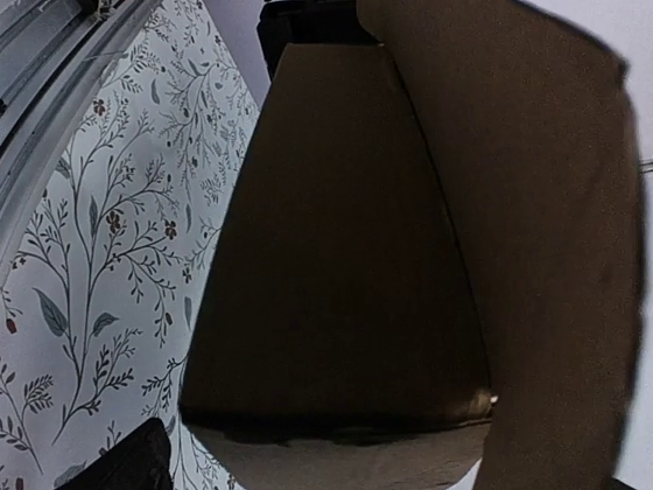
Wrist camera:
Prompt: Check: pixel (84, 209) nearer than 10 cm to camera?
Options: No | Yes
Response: No

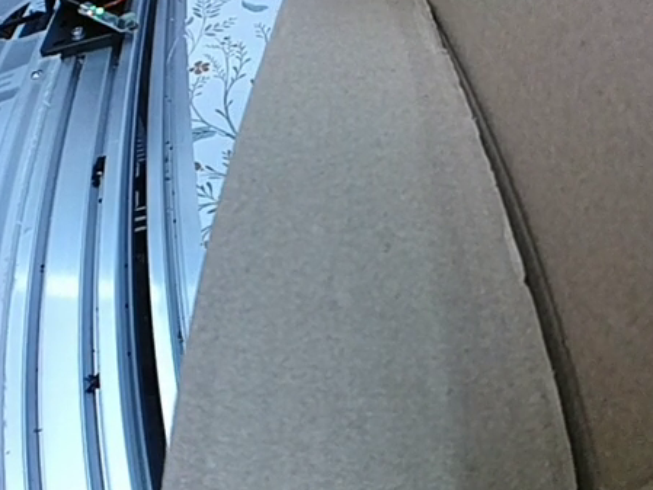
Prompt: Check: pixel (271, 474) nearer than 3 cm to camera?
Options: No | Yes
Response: No

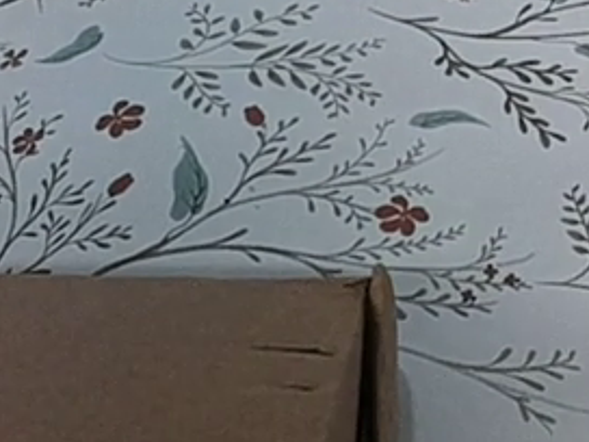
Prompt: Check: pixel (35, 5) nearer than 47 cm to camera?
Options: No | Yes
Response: Yes

